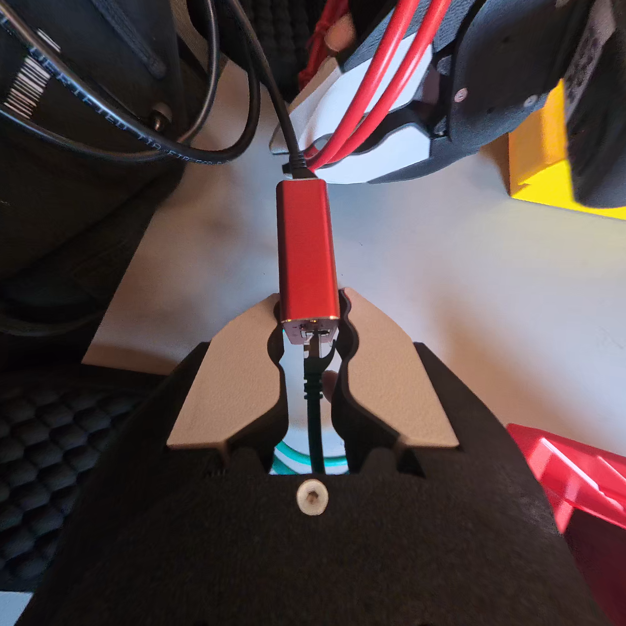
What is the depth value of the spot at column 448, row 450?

around 6.1 cm

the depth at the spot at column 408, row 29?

around 11.0 cm

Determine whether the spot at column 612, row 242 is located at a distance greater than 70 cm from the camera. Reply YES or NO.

NO

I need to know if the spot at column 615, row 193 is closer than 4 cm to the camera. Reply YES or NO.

NO

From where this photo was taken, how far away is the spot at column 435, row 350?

around 22.9 cm

